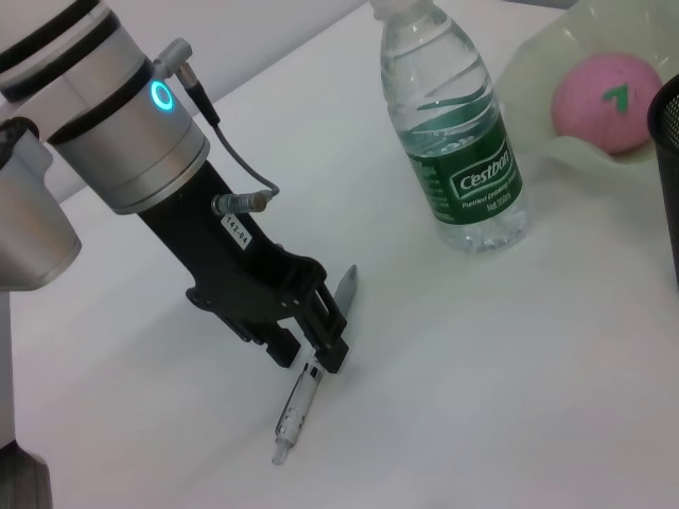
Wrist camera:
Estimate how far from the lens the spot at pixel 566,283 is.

36.4 cm.

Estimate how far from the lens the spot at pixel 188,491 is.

37.0 cm.

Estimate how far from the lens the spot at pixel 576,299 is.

35.3 cm.

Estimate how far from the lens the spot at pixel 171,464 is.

39.2 cm.

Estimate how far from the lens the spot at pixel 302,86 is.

74.8 cm.

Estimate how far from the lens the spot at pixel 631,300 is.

33.7 cm.

